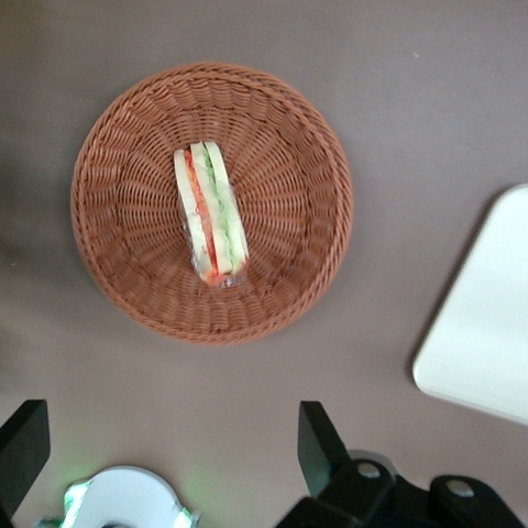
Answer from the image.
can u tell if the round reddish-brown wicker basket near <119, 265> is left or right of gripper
left
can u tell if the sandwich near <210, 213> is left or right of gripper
right
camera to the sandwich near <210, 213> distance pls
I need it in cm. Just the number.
40.5
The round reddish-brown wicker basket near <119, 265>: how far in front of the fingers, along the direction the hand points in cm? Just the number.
33.8
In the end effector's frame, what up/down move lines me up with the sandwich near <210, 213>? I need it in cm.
6.4 up
